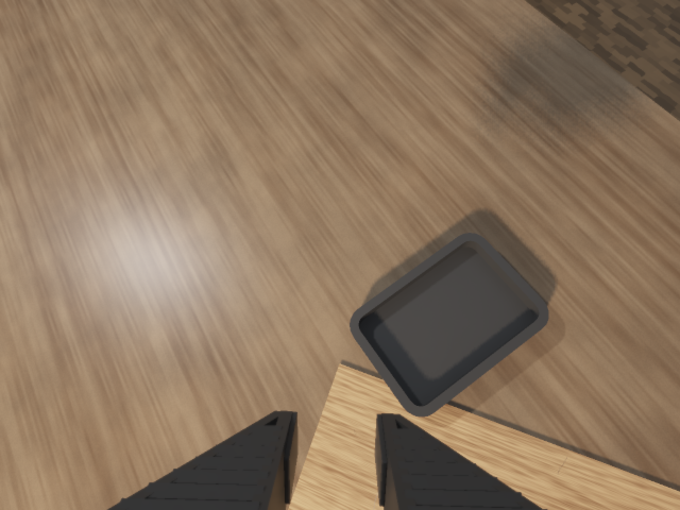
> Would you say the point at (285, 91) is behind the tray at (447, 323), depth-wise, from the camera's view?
Yes
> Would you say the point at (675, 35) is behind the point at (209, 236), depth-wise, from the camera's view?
Yes
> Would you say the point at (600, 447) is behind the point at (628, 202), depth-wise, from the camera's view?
No
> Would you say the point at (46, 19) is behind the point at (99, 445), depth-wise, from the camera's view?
Yes
